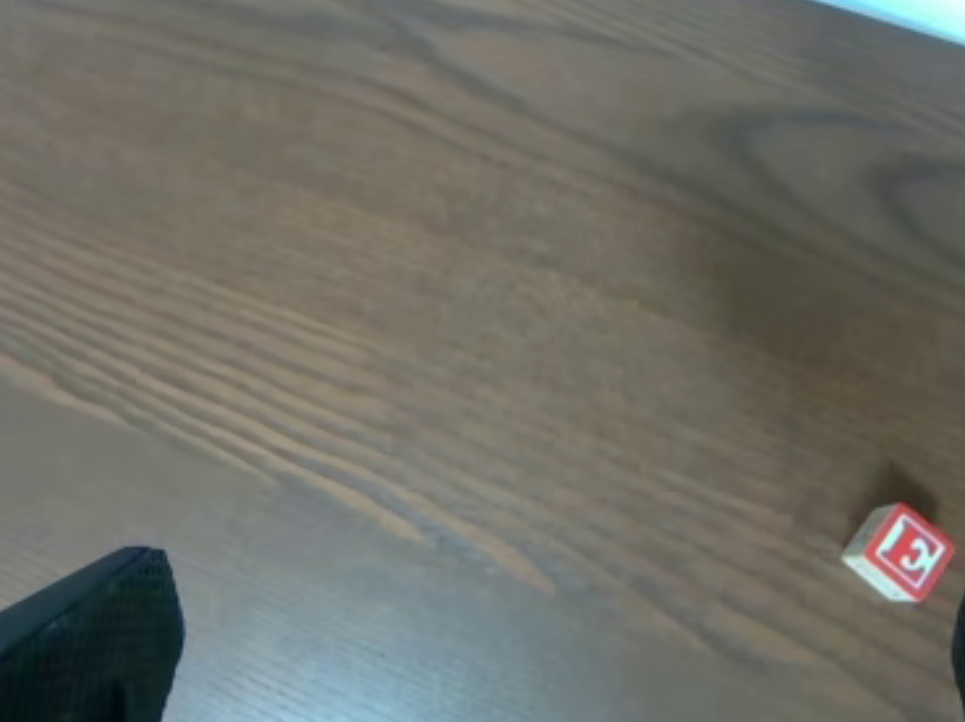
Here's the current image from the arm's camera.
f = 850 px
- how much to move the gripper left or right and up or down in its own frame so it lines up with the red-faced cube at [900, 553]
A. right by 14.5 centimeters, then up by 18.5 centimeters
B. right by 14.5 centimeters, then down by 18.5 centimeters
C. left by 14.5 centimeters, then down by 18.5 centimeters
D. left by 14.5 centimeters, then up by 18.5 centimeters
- B
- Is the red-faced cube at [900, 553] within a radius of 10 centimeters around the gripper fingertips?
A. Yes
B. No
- B
